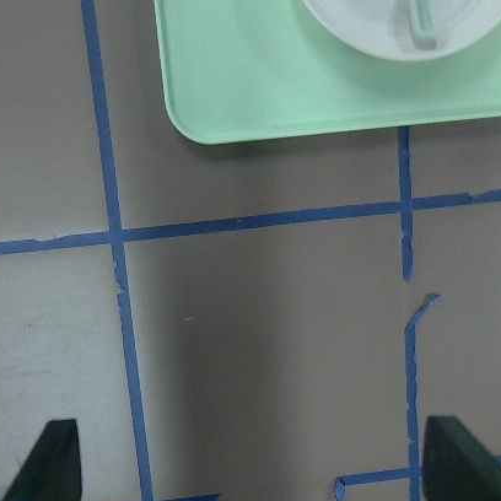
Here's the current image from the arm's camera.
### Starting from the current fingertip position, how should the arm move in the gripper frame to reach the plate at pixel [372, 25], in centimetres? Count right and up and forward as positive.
+10.7, +18.1, +32.7

